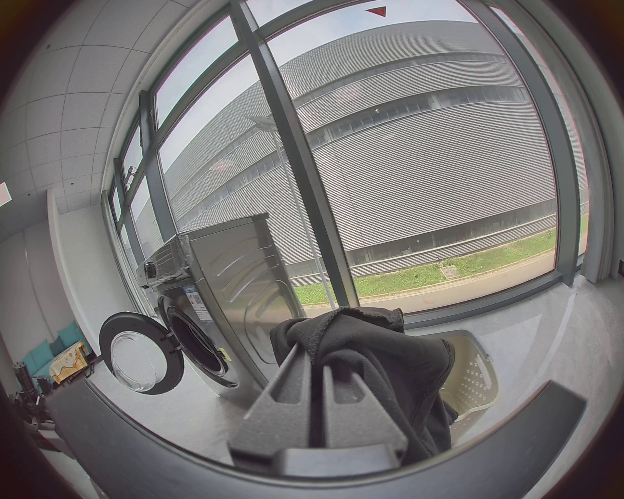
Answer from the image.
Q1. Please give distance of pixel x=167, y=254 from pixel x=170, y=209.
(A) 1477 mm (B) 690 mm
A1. A

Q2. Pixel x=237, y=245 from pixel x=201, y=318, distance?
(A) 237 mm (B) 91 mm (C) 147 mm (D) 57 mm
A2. A

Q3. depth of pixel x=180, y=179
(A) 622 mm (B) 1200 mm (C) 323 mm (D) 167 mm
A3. B

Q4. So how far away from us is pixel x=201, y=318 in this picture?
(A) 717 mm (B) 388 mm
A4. B

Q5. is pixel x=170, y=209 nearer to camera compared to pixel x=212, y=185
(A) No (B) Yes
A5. A

